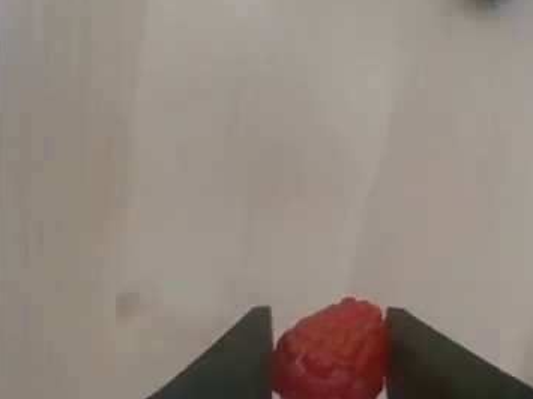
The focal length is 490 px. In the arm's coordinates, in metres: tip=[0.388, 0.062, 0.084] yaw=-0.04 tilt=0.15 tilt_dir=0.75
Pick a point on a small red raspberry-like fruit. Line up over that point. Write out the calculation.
Small red raspberry-like fruit: at (329, 360)
Where the gripper would land: (330, 342)
Offset right in the image ≈ -0.004 m
Offset up in the image ≈ 0.004 m
Image right, in the arm's axes = (cos(yaw), sin(yaw)) = (cos(-0.04), sin(-0.04)) = (0.999, -0.040)
Image up, in the arm's axes = (-sin(yaw), cos(yaw)) = (0.040, 0.999)
Move = offset right × image right + offset up × image up = -0.004 × (0.999, -0.040) + 0.004 × (0.040, 0.999) = (-0.004, 0.004) m
Target = tip + move = (0.388, 0.062) + (-0.004, 0.004) = (0.384, 0.066) m
Distance to move = √((-0.004)² + 0.004²) = 0.006 m
Lined up already (within 0.02 m)? 0.006 < 0.02, so yes
